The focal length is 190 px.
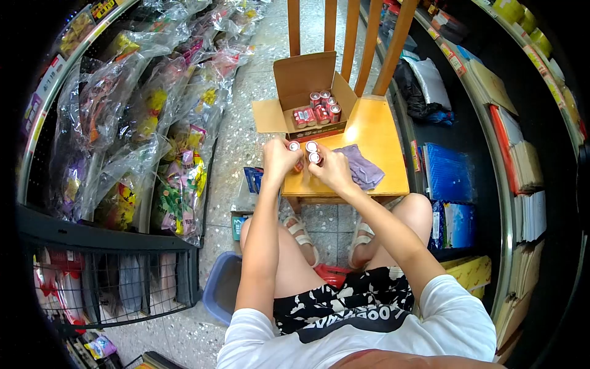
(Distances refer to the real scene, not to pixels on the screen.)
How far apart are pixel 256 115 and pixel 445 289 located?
1.857ft

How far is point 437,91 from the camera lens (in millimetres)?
684

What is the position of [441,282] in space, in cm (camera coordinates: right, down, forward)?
(21.9, 15.1, 21.3)

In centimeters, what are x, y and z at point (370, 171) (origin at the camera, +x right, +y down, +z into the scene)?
(18.4, -4.3, 50.0)

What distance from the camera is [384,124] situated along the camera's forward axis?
0.576 m

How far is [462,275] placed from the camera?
490mm

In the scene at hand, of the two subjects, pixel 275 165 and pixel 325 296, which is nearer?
pixel 275 165

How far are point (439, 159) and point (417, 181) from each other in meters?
0.154

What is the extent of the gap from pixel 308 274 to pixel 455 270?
0.582m

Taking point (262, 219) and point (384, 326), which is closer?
point (384, 326)

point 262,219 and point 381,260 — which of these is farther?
point 381,260

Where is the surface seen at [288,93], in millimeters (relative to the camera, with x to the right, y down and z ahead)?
(-45, -272, 498)

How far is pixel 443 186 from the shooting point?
669mm

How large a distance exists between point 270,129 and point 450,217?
794 mm

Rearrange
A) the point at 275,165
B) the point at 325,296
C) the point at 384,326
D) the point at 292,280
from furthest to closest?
the point at 325,296 > the point at 292,280 > the point at 275,165 > the point at 384,326

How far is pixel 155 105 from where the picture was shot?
0.525 m

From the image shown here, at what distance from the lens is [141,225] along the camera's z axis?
451mm

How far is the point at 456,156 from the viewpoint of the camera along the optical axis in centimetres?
71.4

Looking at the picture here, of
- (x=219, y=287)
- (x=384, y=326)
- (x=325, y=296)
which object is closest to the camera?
(x=384, y=326)

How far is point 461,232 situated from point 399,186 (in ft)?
1.606

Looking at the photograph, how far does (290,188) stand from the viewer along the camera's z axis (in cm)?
51.7

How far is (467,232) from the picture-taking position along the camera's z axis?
2.004ft

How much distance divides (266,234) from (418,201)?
15.91 inches
